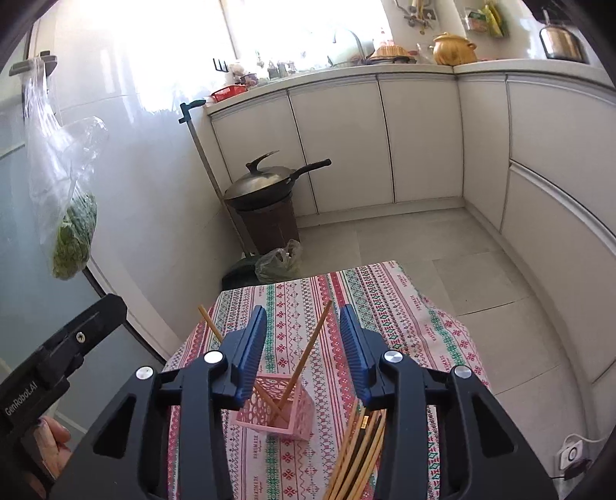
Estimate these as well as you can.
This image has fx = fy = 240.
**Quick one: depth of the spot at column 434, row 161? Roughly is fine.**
Approx. 97cm

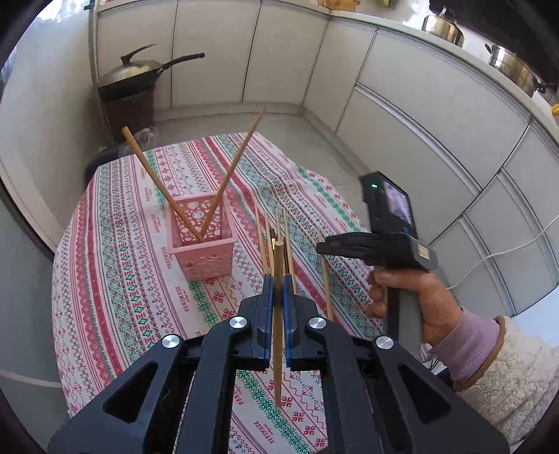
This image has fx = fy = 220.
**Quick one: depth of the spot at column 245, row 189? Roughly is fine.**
Approx. 40cm

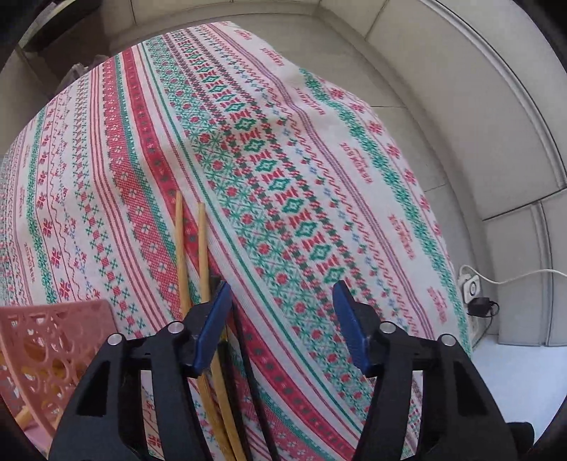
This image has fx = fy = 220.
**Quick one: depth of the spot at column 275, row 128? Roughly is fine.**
Approx. 15cm

